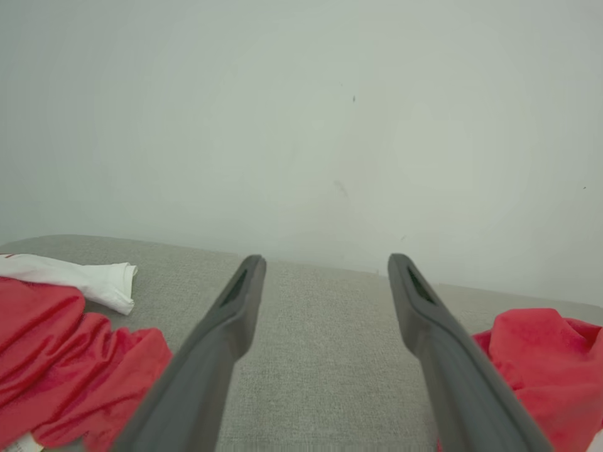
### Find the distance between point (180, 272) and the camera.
0.355 meters.

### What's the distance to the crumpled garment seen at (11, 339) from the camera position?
0.192 meters.

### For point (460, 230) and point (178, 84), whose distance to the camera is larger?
Point (460, 230).

